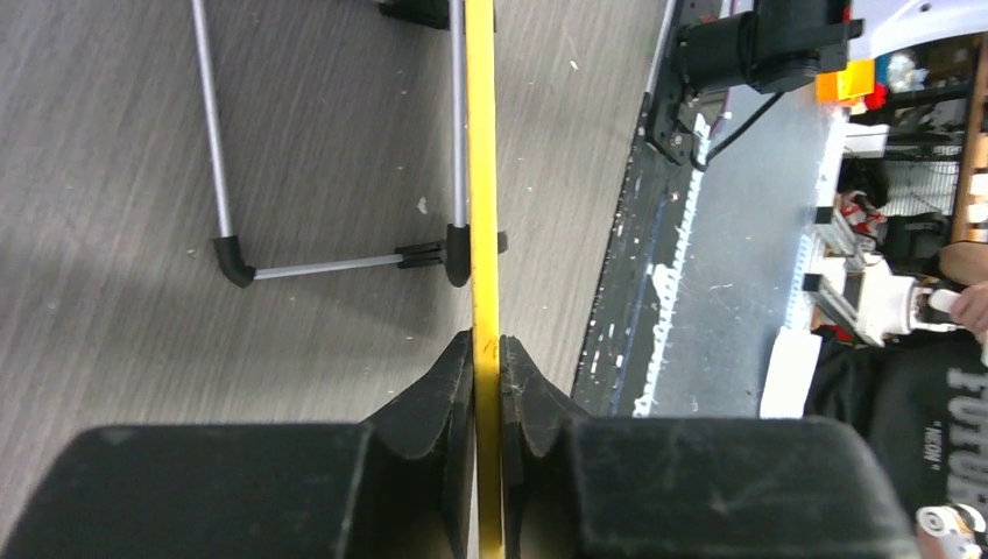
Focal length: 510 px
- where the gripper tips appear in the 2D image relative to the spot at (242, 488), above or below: Above.
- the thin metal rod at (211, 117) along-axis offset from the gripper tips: 12.7 centimetres.
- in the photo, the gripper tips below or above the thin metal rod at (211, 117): Below.
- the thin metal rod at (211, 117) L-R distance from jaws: 12.9 centimetres left.
